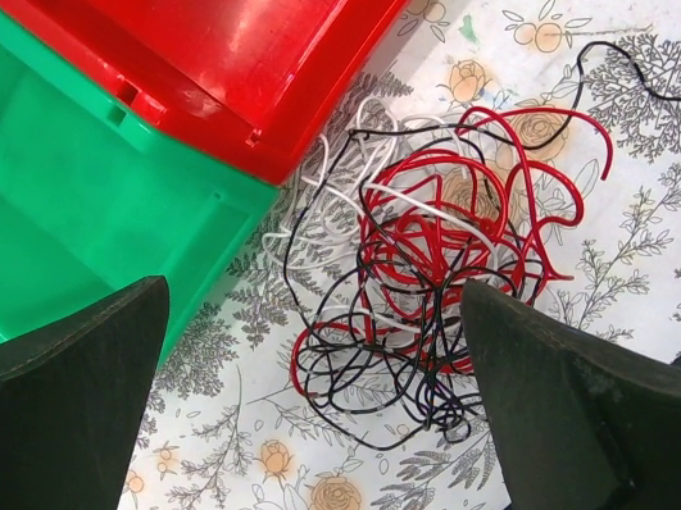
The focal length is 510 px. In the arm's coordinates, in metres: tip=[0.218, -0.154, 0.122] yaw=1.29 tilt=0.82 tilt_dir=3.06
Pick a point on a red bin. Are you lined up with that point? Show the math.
Red bin: at (231, 27)
Going straight down, the gripper lands at: (356, 254)
Offset right in the picture ≈ -0.066 m
Offset up in the picture ≈ 0.111 m
Picture right, in the arm's axes = (cos(yaw), sin(yaw)) = (cos(1.29), sin(1.29)) = (0.277, 0.961)
Picture up, in the arm's axes = (-sin(yaw), cos(yaw)) = (-0.961, 0.277)
Move = offset right × picture right + offset up × picture up = -0.066 × (0.277, 0.961) + 0.111 × (-0.961, 0.277) = (-0.125, -0.033) m
New position = tip + move = (0.218, -0.154) + (-0.125, -0.033) = (0.093, -0.187) m
Distance to move = √((-0.125)² + (-0.033)²) = 0.129 m
Lined up (within 0.02 m)? 0.129 ≥ 0.02, so no
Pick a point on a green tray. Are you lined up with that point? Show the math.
Green tray: at (57, 200)
Going straight down, the gripper lands at: (356, 254)
Offset right in the picture ≈ -0.174 m
Offset up in the picture ≈ 0.023 m
Picture right, in the arm's axes = (cos(yaw), sin(yaw)) = (cos(1.29), sin(1.29)) = (0.277, 0.961)
Picture up, in the arm's axes = (-sin(yaw), cos(yaw)) = (-0.961, 0.277)
Move = offset right × picture right + offset up × picture up = -0.174 × (0.277, 0.961) + 0.023 × (-0.961, 0.277) = (-0.070, -0.161) m
New position = tip + move = (0.218, -0.154) + (-0.070, -0.161) = (0.148, -0.315) m
Distance to move = √((-0.070)² + (-0.161)²) = 0.176 m
Lined up (within 0.02 m)? 0.176 ≥ 0.02, so no
